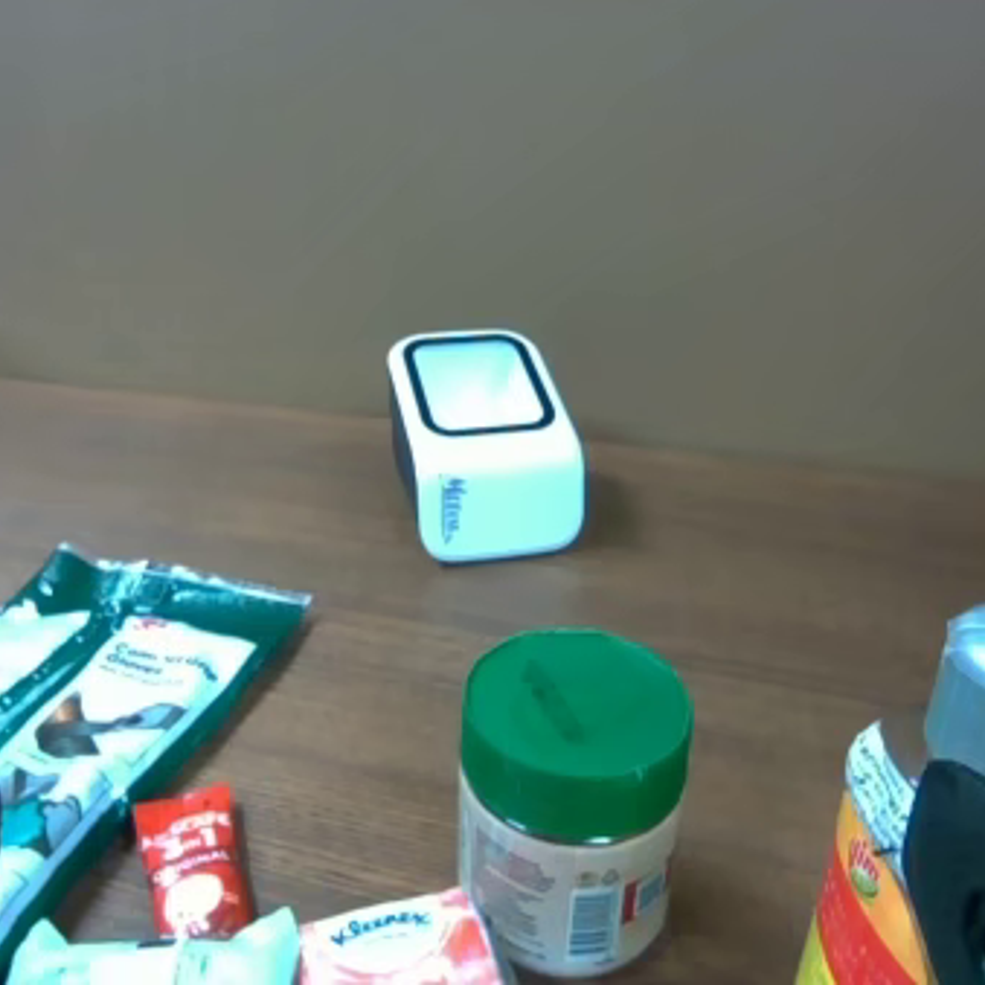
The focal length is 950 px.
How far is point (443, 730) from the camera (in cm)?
37.9
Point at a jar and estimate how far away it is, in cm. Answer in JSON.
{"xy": [573, 698], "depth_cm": 27.2}
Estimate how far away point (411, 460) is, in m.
0.498
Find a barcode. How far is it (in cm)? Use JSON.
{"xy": [594, 902], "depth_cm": 26.1}
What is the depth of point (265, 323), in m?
0.665
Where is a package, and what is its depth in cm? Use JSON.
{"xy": [399, 942], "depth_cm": 25.8}
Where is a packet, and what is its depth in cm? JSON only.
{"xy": [187, 835], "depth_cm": 31.4}
